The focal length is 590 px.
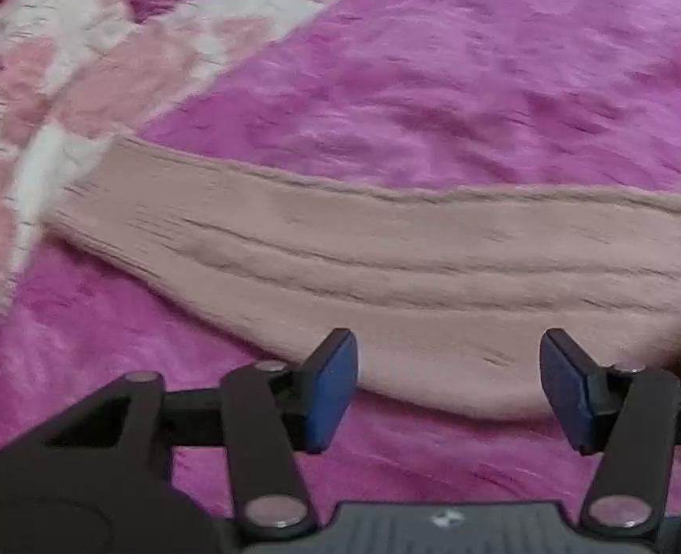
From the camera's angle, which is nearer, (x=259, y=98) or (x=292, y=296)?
(x=292, y=296)

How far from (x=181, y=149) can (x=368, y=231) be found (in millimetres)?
126

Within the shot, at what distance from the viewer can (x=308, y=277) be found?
0.261 m

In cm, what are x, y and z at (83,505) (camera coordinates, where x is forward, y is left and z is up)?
(6.4, 3.2, -2.9)

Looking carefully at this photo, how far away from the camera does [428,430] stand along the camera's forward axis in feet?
0.713

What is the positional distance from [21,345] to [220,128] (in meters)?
0.167

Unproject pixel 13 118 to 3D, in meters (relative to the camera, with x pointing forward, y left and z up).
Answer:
(0.345, 0.226, 0.096)

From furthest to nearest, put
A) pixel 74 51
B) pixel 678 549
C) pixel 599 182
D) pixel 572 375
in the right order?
pixel 74 51, pixel 599 182, pixel 572 375, pixel 678 549

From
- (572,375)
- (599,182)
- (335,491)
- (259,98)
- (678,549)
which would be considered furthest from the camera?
(259,98)

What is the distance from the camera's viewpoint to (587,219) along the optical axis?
0.258 meters

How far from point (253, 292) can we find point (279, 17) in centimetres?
24.7

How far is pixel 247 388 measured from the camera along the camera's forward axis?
98mm

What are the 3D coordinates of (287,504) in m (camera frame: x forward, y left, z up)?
(0.067, 0.007, -0.027)

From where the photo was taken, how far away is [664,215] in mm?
255

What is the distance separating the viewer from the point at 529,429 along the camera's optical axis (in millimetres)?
207

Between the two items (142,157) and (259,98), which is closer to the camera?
(142,157)

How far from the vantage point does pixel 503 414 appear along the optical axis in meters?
0.206

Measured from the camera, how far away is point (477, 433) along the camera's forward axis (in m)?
0.211

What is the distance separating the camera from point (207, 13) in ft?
1.346

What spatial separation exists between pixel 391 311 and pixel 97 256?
0.500 feet

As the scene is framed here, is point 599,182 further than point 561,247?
Yes

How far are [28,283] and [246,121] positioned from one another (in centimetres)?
15.6

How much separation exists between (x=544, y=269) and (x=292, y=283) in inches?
4.35
